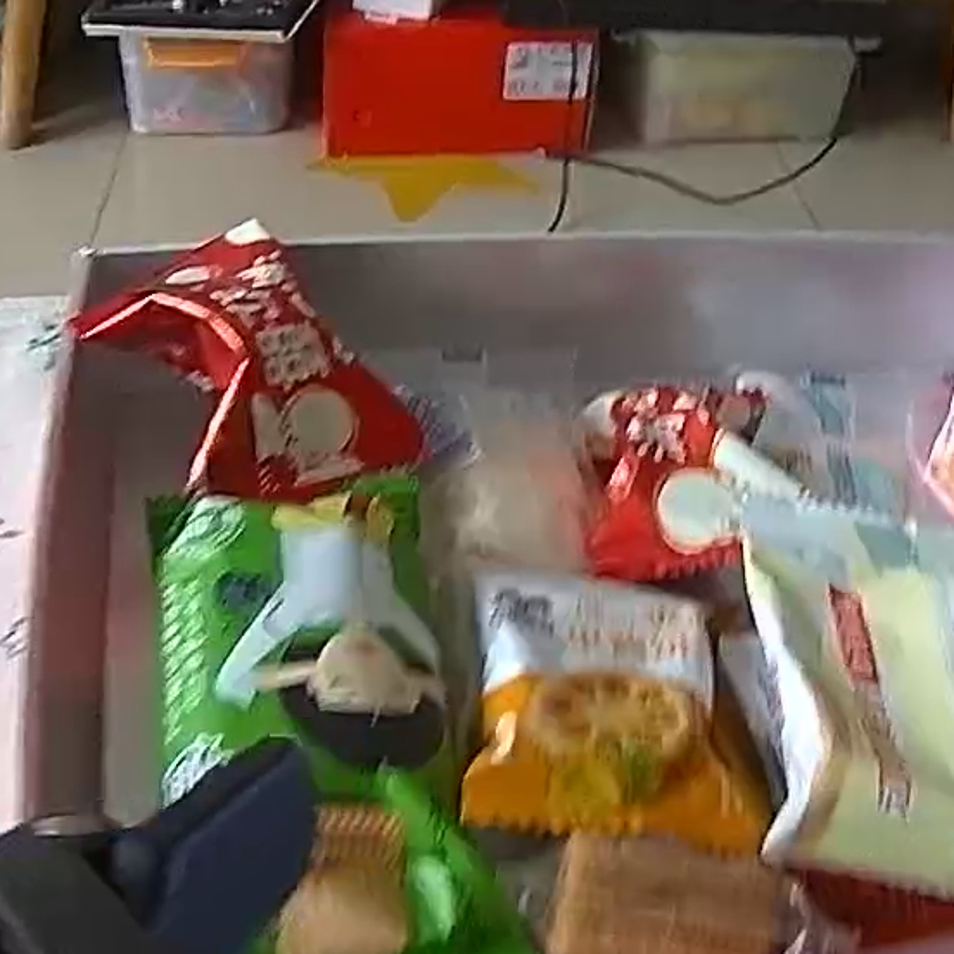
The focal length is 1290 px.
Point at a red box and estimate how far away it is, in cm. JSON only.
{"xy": [460, 80], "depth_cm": 99.3}
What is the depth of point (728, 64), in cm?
105.1
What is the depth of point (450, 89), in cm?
99.4
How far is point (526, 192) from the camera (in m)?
1.008
